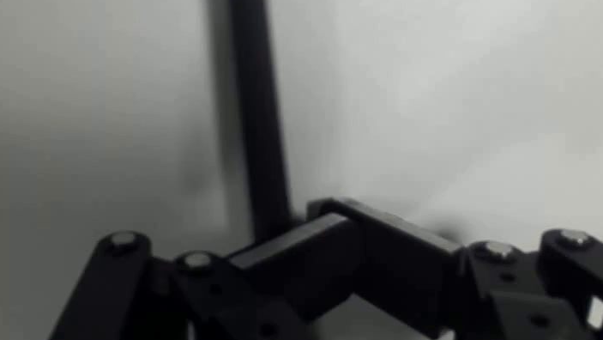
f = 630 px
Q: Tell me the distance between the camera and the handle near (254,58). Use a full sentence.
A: In camera coordinates, the handle near (254,58) has a depth of 156 mm.
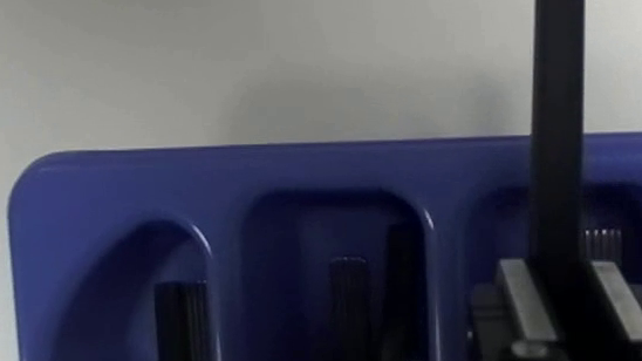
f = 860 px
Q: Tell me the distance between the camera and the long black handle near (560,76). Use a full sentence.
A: In camera coordinates, the long black handle near (560,76) has a depth of 169 mm.
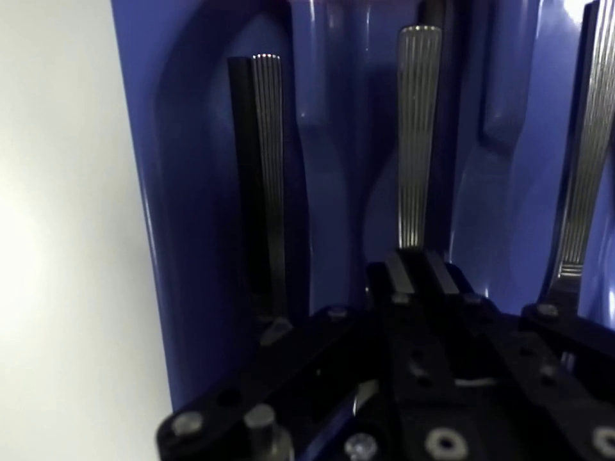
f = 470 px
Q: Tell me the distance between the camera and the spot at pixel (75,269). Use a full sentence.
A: In camera coordinates, the spot at pixel (75,269) has a depth of 277 mm.
